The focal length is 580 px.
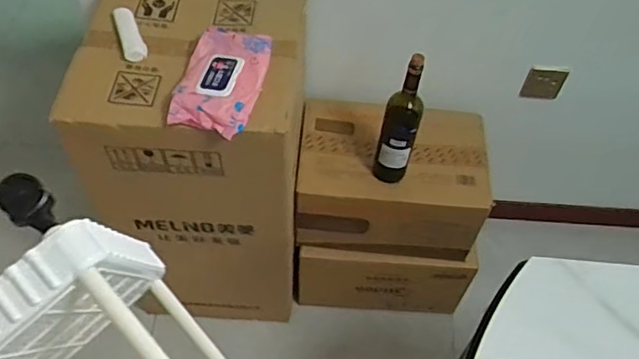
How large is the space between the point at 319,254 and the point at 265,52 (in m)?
0.593

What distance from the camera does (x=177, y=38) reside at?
1081 mm

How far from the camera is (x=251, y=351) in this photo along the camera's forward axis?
1.706 m

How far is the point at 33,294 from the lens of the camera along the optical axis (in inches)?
14.31

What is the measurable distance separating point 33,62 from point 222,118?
173.7 centimetres

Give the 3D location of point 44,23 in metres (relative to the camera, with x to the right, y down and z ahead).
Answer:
(-1.176, -0.667, 2.474)

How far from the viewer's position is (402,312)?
1595 millimetres

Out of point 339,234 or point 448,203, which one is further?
point 339,234

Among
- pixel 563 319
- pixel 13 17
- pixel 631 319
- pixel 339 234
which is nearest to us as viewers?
pixel 631 319

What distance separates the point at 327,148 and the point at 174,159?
15.42 inches

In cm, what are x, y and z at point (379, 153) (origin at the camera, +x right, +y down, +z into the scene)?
(12.5, -5.3, 121.2)

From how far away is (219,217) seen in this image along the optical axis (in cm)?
120.5

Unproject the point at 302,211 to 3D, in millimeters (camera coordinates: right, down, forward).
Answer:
(-38, 72, 1288)

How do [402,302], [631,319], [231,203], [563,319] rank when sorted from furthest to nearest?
[402,302] > [231,203] > [563,319] > [631,319]

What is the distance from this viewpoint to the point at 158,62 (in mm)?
1037

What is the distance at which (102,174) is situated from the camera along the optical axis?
1149mm

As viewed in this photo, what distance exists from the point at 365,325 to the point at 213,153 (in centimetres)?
82.1

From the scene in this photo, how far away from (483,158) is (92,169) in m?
0.834

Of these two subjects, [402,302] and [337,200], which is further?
[402,302]

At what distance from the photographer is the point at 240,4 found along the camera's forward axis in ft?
3.757

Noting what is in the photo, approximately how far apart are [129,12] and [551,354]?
948 millimetres

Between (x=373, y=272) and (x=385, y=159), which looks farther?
(x=373, y=272)

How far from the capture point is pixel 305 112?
1356mm
